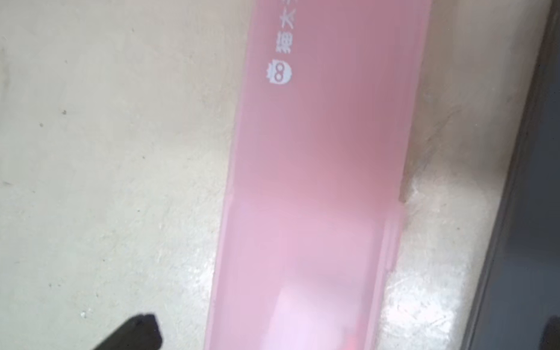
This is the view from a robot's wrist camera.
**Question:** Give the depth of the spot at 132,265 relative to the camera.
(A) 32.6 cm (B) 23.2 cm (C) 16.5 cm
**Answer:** (B) 23.2 cm

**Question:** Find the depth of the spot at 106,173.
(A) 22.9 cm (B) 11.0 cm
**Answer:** (A) 22.9 cm

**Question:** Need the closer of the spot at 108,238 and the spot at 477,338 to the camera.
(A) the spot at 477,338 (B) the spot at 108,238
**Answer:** (A) the spot at 477,338

